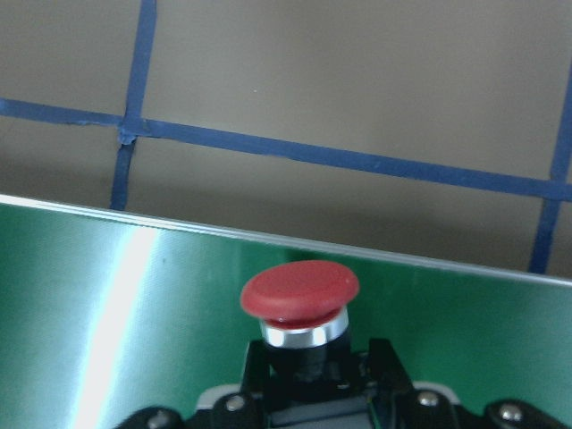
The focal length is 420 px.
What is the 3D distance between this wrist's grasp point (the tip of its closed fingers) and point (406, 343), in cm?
3.9

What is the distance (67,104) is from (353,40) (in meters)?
0.17

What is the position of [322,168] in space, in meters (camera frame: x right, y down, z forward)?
(0.020, -0.026, 0.237)

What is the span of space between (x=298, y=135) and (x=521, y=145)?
4.91 inches

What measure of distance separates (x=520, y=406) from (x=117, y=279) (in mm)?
150

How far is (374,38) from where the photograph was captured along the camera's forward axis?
9.10 inches

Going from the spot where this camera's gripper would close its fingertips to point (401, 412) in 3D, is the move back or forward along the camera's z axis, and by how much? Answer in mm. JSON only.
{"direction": "back", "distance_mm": 48}

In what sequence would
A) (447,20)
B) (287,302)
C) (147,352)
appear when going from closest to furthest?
(287,302), (147,352), (447,20)

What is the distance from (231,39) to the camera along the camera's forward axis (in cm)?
23.5

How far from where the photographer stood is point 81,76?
24.0 cm

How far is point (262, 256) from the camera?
172 mm

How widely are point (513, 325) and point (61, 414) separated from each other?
0.642ft

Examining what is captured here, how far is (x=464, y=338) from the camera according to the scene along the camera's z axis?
170 mm

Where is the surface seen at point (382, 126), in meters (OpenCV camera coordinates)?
(0.053, -0.050, 0.234)

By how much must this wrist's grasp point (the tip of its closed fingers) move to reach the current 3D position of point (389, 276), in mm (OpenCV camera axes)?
(29, -32, 9)

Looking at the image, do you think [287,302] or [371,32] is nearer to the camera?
[287,302]

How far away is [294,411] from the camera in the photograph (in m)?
0.13

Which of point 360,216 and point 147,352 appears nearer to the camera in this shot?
point 147,352

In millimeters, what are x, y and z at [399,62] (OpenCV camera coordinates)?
(62, -85, 231)

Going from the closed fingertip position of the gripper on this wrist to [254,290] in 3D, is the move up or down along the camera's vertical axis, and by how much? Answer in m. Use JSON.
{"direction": "up", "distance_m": 0.031}

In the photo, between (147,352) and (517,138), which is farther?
(517,138)

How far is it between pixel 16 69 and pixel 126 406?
0.655ft

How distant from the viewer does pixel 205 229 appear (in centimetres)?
17.5

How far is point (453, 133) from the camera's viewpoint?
0.23m

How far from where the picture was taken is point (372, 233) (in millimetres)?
238

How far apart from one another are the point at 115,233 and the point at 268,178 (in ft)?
0.31

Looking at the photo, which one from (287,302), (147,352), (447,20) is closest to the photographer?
(287,302)
